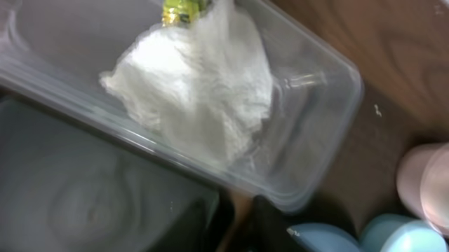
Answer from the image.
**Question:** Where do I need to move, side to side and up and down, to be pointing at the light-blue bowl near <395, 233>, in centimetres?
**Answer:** 21.8 to the right, 17.9 down

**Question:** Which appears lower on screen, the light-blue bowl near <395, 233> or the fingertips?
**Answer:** the light-blue bowl near <395, 233>

